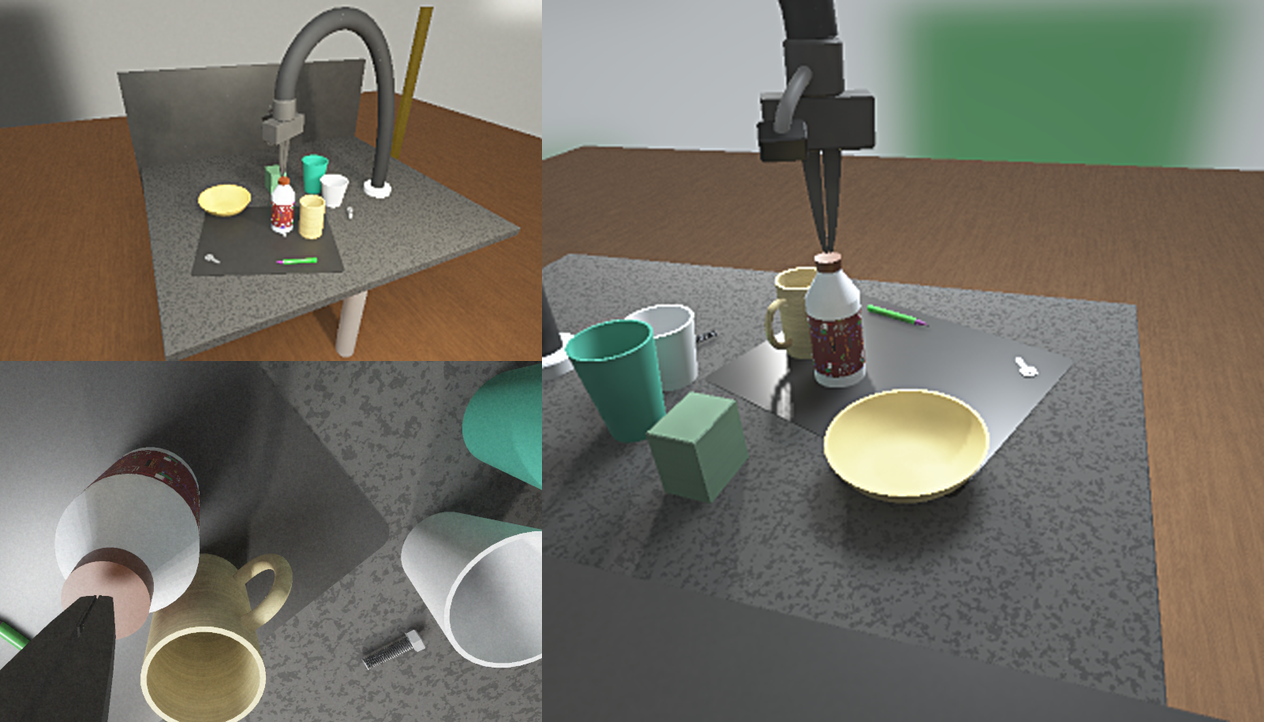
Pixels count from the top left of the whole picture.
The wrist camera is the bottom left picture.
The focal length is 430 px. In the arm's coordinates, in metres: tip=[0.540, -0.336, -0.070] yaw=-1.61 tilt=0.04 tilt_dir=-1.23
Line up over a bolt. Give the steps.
Bolt: at (396, 648)
Spot straight below the gripper: (102, 590)
Error right in the image: about 0.185 m
Error up in the image: about -0.123 m
Image right, in the arm's axes = (cos(yaw), sin(yaw)) = (cos(-1.61), sin(-1.61)) = (-0.039, -0.999)
Image up, in the arm's axes = (-sin(yaw), cos(yaw)) = (0.999, -0.039)
Move = error right * image right + error up * image up = 0.185 * (-0.039, -0.999) + (-0.123) * (0.999, -0.039) = (-0.130, -0.180) m
New position = tip + move = (0.540, -0.336) + (-0.130, -0.180) = (0.410, -0.516) m
Length of the move = sqrt((-0.130)^2 + (-0.180)^2) = 0.222 m
Lined up to begin with (within 0.02 m)? 0.222 >= 0.02, so no
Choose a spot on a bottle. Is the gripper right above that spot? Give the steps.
Bottle: at (132, 537)
Spot straight below the gripper: (102, 590)
Error right in the image: about 0.008 m
Error up in the image: about 0.011 m
Image right, in the arm's axes = (cos(yaw), sin(yaw)) = (cos(-1.61), sin(-1.61)) = (-0.039, -0.999)
Image up, in the arm's axes = (-sin(yaw), cos(yaw)) = (0.999, -0.039)
Move = error right * image right + error up * image up = 0.008 * (-0.039, -0.999) + 0.011 * (0.999, -0.039) = (0.011, -0.008) m
New position = tip + move = (0.540, -0.336) + (0.011, -0.008) = (0.551, -0.344) m
Length of the move = sqrt(0.011^2 + (-0.008)^2) = 0.014 m
Lined up (within 0.02 m)? 0.014 < 0.02, so yes
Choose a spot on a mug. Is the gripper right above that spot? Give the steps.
Mug: at (211, 661)
Spot straight below the gripper: (102, 590)
Error right in the image: about 0.041 m
Error up in the image: about -0.109 m
Image right, in the arm's axes = (cos(yaw), sin(yaw)) = (cos(-1.61), sin(-1.61)) = (-0.039, -0.999)
Image up, in the arm's axes = (-sin(yaw), cos(yaw)) = (0.999, -0.039)
Move = error right * image right + error up * image up = 0.041 * (-0.039, -0.999) + (-0.109) * (0.999, -0.039) = (-0.110, -0.037) m
New position = tip + move = (0.540, -0.336) + (-0.110, -0.037) = (0.430, -0.373) m
Length of the move = sqrt((-0.110)^2 + (-0.037)^2) = 0.116 m
Lined up (within 0.02 m)? 0.116 >= 0.02, so no
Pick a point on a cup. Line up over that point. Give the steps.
Cup: at (489, 592)
Spot straight below the gripper: (102, 590)
Error right in the image: about 0.233 m
Error up in the image: about -0.065 m
Image right, in the arm's axes = (cos(yaw), sin(yaw)) = (cos(-1.61), sin(-1.61)) = (-0.039, -0.999)
Image up, in the arm's axes = (-sin(yaw), cos(yaw)) = (0.999, -0.039)
Move = error right * image right + error up * image up = 0.233 * (-0.039, -0.999) + (-0.065) * (0.999, -0.039) = (-0.074, -0.230) m
New position = tip + move = (0.540, -0.336) + (-0.074, -0.230) = (0.466, -0.566) m
Length of the move = sqrt((-0.074)^2 + (-0.230)^2) = 0.242 m
Lined up to begin with (within 0.02 m)? 0.242 >= 0.02, so no
